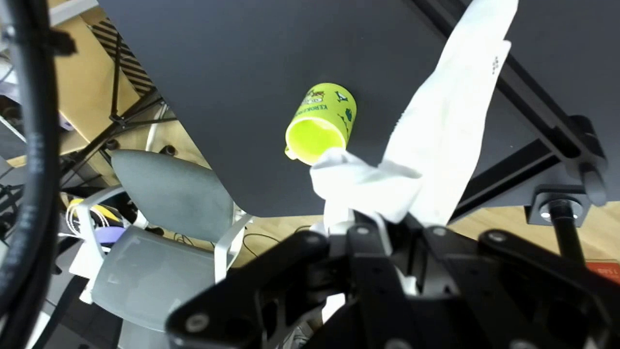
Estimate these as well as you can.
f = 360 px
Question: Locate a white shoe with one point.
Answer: Not in frame

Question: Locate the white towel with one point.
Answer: <443, 120>

